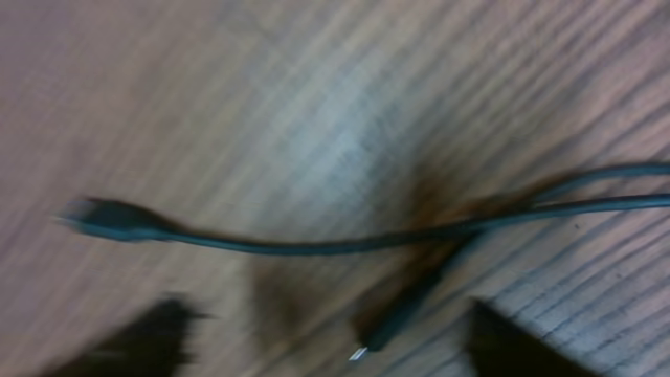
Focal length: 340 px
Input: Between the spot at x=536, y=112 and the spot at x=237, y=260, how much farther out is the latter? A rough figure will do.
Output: Looks like 24mm.
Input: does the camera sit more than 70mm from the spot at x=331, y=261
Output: yes
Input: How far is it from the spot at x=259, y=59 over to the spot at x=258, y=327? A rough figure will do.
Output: About 102mm.
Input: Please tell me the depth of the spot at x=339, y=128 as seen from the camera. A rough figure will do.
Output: 120mm, roughly.
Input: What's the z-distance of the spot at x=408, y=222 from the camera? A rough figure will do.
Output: It's 117mm away.
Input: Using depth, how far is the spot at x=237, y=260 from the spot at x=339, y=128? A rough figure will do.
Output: Around 64mm.
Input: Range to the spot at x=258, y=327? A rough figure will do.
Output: Depth: 131mm.
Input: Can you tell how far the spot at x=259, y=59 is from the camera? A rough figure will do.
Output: 125mm.
